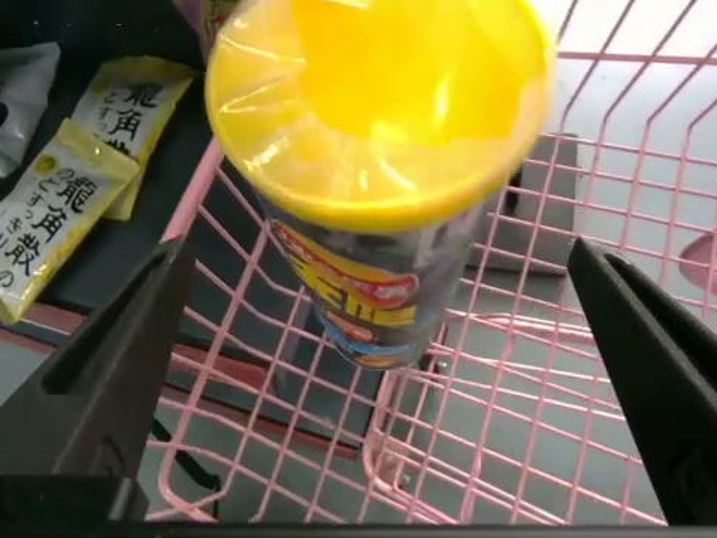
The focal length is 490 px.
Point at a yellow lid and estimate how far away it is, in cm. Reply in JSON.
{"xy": [378, 96], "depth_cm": 9.4}
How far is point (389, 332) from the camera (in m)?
0.18
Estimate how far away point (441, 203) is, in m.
0.09
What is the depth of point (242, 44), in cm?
10.1
